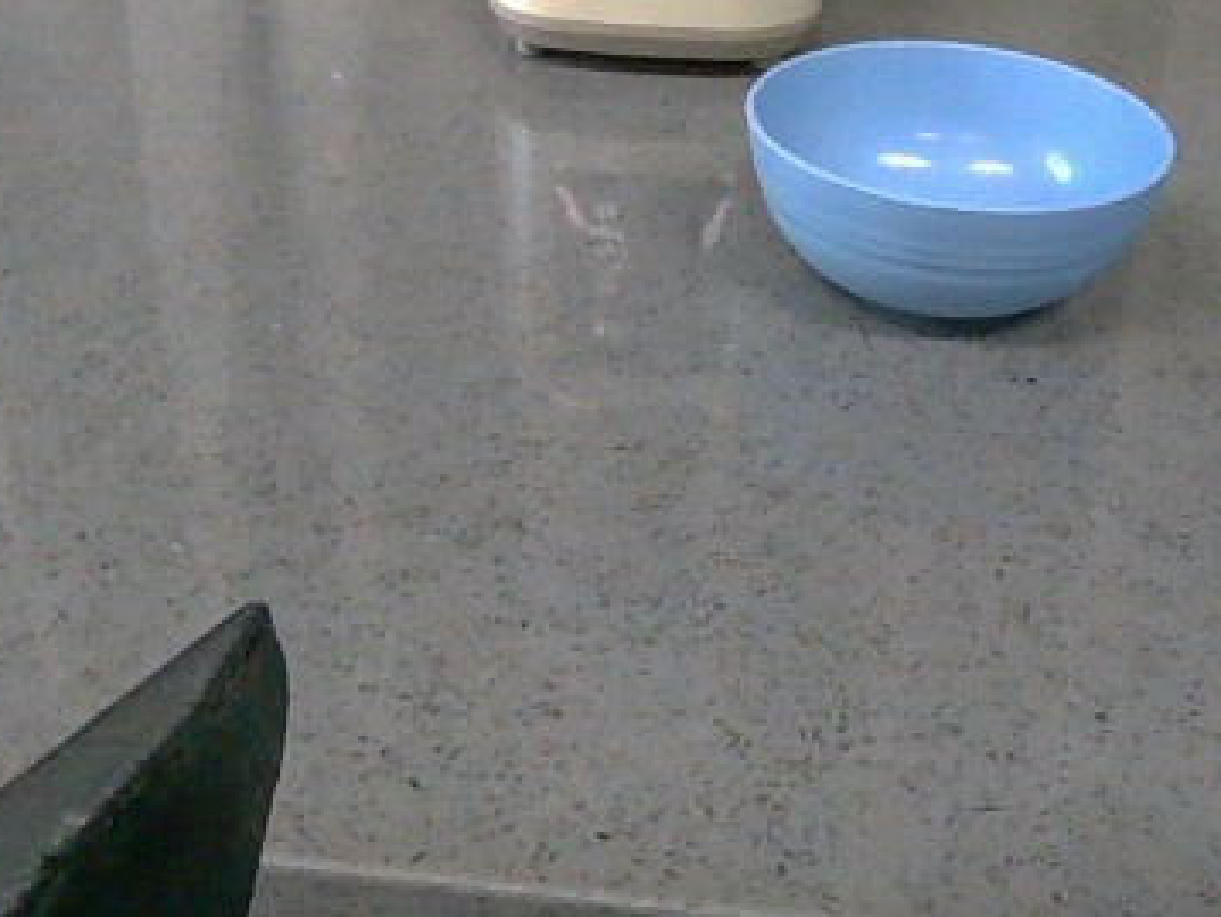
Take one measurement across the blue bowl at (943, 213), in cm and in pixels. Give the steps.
Actual size ≈ 12.3 cm
Opposite edges: (758, 178), (1161, 178)
Size in pixels = 1161 - 758 = 403 px
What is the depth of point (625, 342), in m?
0.416
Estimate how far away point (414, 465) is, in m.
0.361
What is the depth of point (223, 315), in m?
0.422
